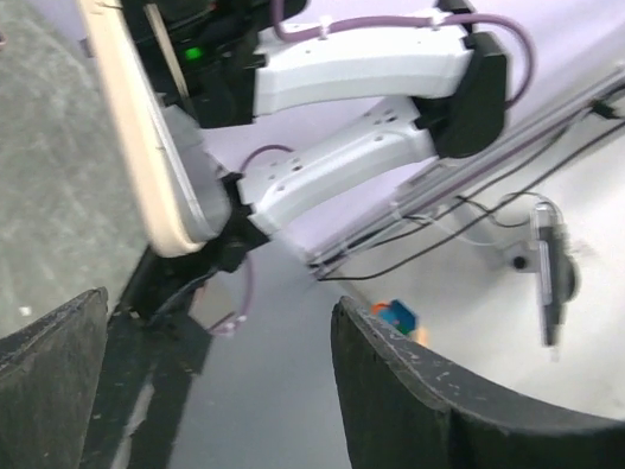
Give me the depth of pixel (176, 285). [meters]
0.575 m
Give me the depth of pixel (479, 414). [meters]
0.068 m
Give me the depth of pixel (471, 89). [meters]
0.453 m
Give me the depth of pixel (586, 316). [meters]
1.257 m
Give me the depth of pixel (604, 173). [meters]
1.037 m
Give me the depth of pixel (192, 257). [meters]
0.573 m
